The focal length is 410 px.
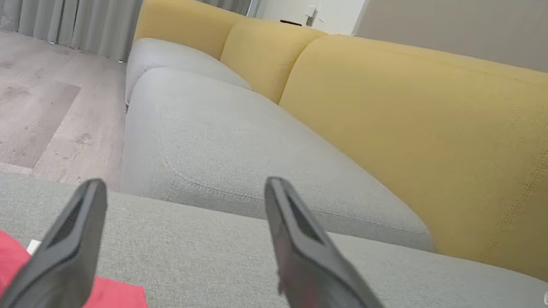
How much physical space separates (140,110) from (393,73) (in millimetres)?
695

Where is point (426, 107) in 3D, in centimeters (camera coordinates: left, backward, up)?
(-34.3, -102.2, 10.6)

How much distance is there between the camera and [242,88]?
1764 millimetres

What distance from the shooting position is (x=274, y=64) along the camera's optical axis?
6.140 feet

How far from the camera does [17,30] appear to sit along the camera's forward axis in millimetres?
3016

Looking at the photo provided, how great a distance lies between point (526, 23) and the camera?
1.24m

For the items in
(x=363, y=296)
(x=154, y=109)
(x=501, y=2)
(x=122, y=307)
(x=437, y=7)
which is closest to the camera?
(x=363, y=296)

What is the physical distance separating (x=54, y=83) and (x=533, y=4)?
6.738 feet

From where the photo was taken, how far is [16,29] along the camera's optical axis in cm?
301.4

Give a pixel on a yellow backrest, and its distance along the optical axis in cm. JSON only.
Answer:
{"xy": [464, 123], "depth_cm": 92.4}

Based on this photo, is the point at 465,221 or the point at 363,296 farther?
the point at 465,221

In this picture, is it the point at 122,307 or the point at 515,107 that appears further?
the point at 515,107

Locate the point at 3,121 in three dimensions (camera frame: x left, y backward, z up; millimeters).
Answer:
(997, -1333, 123)

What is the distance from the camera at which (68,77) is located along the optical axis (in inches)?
88.94

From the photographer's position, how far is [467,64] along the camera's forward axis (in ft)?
3.34

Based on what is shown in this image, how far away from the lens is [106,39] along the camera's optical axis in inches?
130.16

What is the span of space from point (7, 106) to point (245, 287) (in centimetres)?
160.0

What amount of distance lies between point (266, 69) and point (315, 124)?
0.61m
